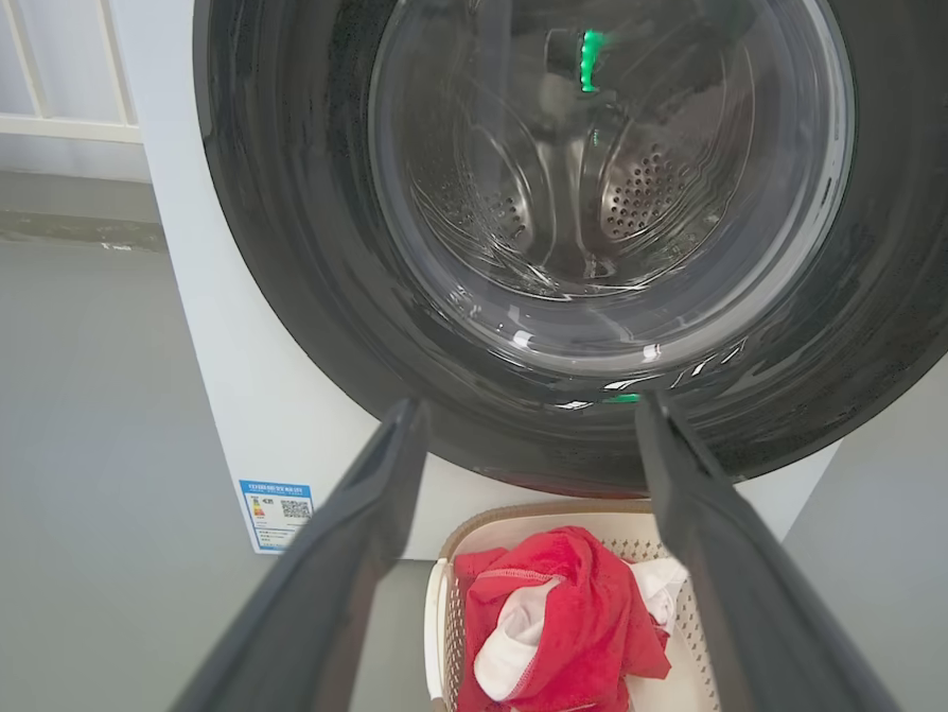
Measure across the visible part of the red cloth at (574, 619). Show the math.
Physical size ≈ 15.1 cm
Endpoints: (464, 621), (651, 618)
Apparent size = √((651 − 464)² + (621 − 618)²) = 187 px
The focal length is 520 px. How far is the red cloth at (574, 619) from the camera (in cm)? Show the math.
Distance = focal length × physical size / apparent size = 520 × 15.1 / 187 = 42.0 cm
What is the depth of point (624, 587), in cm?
40.6
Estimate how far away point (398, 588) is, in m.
0.523
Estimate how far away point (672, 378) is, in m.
0.396
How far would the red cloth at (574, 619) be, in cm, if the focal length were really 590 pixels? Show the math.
Distance = focal length × physical size / apparent size = 590 × 15.1 / 187 = 47.6 cm
